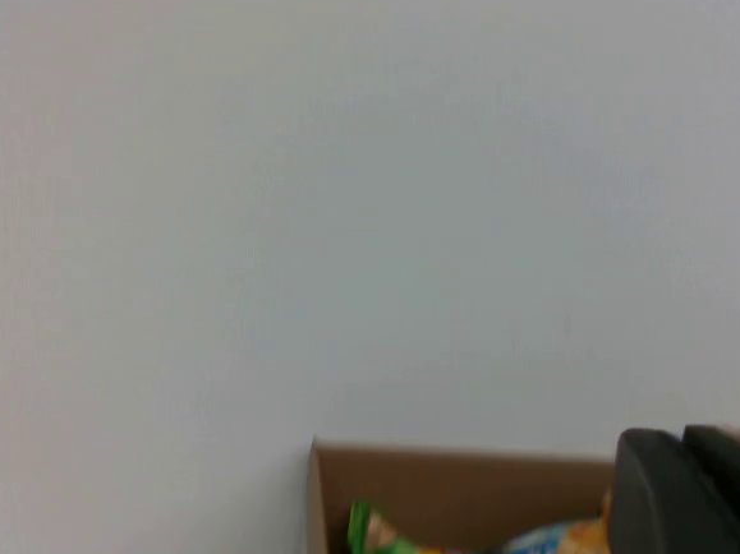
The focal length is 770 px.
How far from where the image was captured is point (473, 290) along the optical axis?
1.909ft

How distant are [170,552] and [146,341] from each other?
0.171m

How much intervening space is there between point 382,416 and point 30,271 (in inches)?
10.76

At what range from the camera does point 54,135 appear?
20.29 inches

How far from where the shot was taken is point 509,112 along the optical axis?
0.553m

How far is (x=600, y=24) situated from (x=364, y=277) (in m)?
0.245

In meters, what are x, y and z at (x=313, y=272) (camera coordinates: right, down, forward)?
(-0.041, -0.003, 0.557)

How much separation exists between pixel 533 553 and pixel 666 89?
34.1cm

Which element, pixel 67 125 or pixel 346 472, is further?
pixel 346 472

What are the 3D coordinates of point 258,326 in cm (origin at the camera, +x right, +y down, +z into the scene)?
(-8.1, 3.6, 56.0)

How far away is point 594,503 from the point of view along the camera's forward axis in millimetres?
608

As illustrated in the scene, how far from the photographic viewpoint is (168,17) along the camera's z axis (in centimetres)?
51.1

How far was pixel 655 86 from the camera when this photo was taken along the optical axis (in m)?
0.566

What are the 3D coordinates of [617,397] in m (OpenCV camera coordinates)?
(0.198, 0.097, 0.616)

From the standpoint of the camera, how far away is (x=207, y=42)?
1.697 feet

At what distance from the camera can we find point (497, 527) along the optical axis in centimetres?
60.4

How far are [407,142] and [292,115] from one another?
3.24 inches

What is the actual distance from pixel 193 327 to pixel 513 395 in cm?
25.1

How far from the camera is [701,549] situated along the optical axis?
0.257 feet

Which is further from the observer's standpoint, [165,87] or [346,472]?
[346,472]
